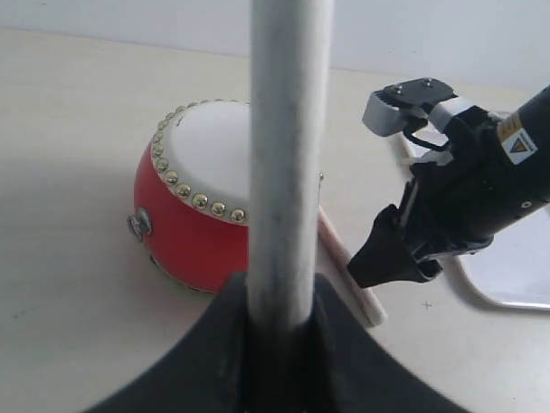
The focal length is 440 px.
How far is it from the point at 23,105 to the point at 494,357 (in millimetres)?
492

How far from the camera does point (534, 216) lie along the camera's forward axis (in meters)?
0.551

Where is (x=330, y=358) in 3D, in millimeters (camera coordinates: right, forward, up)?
(10, 78, -26)

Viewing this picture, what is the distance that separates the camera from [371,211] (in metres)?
0.476

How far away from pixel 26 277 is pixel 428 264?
28.9cm

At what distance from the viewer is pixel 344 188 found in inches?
19.23

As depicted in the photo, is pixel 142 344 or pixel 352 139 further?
pixel 352 139

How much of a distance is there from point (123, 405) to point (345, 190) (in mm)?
438

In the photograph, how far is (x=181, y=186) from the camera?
281 mm

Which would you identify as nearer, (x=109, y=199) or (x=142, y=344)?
(x=142, y=344)

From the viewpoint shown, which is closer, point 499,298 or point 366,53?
point 499,298

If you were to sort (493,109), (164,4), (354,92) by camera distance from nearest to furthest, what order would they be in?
(164,4)
(354,92)
(493,109)

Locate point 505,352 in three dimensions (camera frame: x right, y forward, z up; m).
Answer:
(0.202, 0.399, -0.128)

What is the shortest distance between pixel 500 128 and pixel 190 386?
0.259m

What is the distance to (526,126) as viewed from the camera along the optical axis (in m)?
0.250

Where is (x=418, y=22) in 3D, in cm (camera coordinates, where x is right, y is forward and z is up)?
(20.9, 64.3, 26.9)

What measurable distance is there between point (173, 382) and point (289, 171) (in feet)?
0.122

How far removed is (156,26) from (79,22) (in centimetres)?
8.9

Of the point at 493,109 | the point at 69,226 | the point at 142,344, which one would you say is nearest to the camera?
the point at 142,344

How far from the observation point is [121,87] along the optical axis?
498 millimetres

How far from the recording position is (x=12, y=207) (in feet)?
1.171

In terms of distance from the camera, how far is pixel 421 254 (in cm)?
31.3

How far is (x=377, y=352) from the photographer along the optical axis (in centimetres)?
8.1
